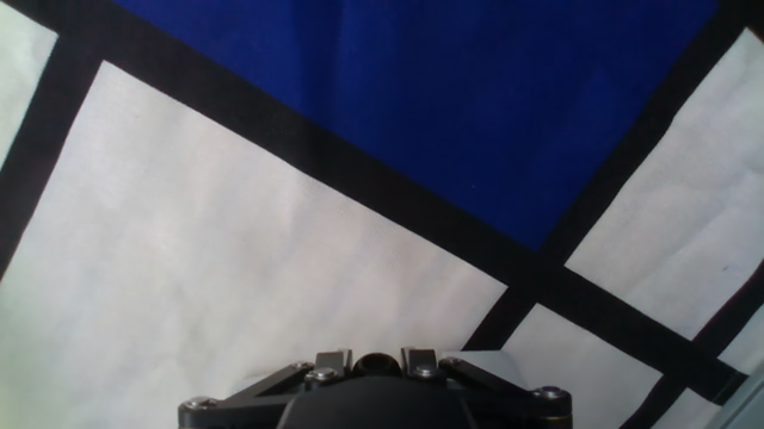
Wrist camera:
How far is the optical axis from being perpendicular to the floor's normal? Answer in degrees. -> 70
